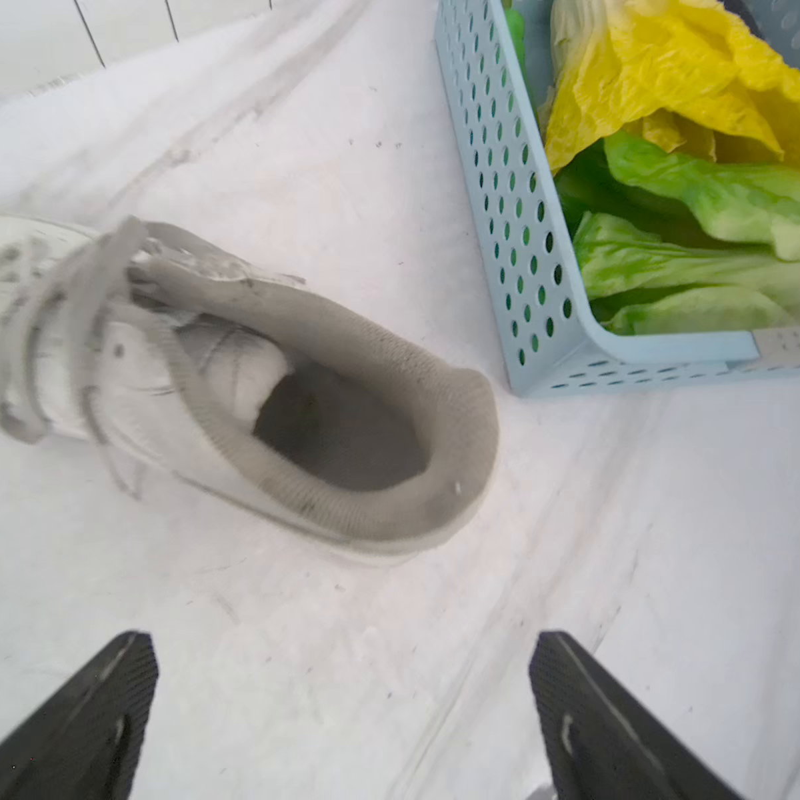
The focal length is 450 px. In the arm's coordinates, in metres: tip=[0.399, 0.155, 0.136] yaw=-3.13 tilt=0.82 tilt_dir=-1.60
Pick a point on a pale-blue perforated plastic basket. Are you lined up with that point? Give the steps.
Pale-blue perforated plastic basket: pixel (491, 208)
Going straight down, the gripper lands at: (334, 614)
Offset right in the picture ≈ 0.083 m
Offset up in the picture ≈ 0.194 m
Picture right, in the arm's axes = (cos(yaw), sin(yaw)) = (cos(-3.13), sin(-3.13)) = (-1.000, -0.012)
Picture up, in the arm's axes = (-sin(yaw), cos(yaw)) = (0.012, -1.000)
Move = offset right * picture right + offset up * picture up = 0.083 * (-1.000, -0.012) + 0.194 * (0.012, -1.000) = (-0.081, -0.195) m
New position = tip + move = (0.399, 0.155) + (-0.081, -0.195) = (0.318, -0.040) m
Length of the move = sqrt((-0.081)^2 + (-0.195)^2) = 0.211 m
Lined up (within 0.02 m)? 0.211 >= 0.02, so no
